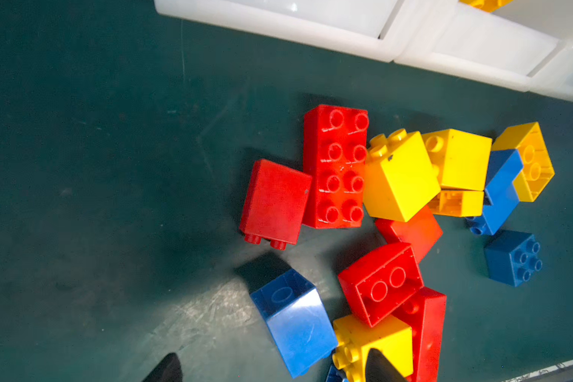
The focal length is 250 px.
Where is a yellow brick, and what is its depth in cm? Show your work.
Pixel: (400, 182)
Edge pixels: (380, 134), (410, 218)
Size in pixels = √((410 − 380)² + (218 − 134)²) = 89 px
True size ≈ 5.1 cm
Distance from the camera = focal length × true size / size in pixels = 250 × 5.1 / 89 = 14.3 cm
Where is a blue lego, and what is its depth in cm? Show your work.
Pixel: (287, 300)
Edge pixels: (271, 335), (324, 308)
Size in pixels = √((324 − 271)² + (335 − 308)²) = 59 px
True size ≈ 3.1 cm
Distance from the camera = focal length × true size / size in pixels = 250 × 3.1 / 59 = 13.1 cm
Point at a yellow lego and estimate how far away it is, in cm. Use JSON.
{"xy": [521, 137], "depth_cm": 18.9}
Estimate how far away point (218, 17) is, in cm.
10.5
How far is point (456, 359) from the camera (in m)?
0.229
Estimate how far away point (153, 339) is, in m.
0.140
